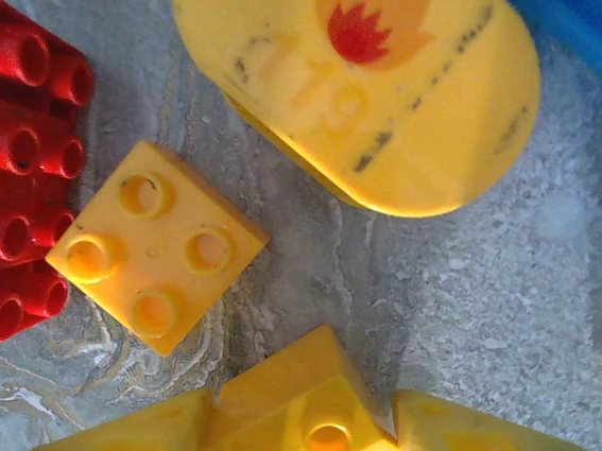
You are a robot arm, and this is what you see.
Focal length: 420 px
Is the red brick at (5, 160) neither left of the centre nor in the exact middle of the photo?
no

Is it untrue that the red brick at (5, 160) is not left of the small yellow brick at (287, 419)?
yes

